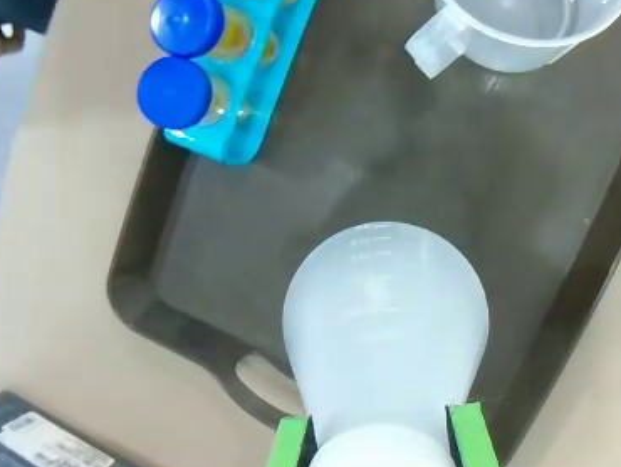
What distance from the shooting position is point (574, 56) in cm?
33.4

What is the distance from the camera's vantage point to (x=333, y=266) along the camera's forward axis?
212 millimetres

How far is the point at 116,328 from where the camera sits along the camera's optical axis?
0.430 metres

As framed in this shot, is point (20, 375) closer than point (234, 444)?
No

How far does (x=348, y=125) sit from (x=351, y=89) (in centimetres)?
2.2

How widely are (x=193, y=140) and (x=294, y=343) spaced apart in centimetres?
17.3

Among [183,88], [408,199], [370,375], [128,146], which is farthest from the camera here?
[128,146]

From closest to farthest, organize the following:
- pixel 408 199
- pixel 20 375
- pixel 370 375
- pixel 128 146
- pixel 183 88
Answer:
pixel 370 375, pixel 183 88, pixel 408 199, pixel 128 146, pixel 20 375

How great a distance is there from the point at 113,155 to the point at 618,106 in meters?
0.334

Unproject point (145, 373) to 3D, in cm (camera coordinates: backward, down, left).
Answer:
(-43.0, 10.2, 12.3)

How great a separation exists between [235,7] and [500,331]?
9.81 inches

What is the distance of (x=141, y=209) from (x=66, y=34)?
151 mm

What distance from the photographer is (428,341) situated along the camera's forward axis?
0.569 ft

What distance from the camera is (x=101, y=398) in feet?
1.453

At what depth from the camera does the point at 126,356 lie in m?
0.432

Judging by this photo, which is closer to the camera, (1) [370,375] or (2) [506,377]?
(1) [370,375]

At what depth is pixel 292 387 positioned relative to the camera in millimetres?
403

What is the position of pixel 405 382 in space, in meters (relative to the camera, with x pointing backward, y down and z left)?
(-0.152, 0.038, -0.024)

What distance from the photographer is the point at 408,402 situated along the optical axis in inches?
5.65

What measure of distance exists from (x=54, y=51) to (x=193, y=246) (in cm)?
18.2

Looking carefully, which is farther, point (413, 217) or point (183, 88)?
point (413, 217)

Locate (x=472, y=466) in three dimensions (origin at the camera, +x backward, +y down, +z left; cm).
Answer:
(-11.7, 4.8, -3.4)

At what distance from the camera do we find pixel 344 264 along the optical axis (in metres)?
0.210
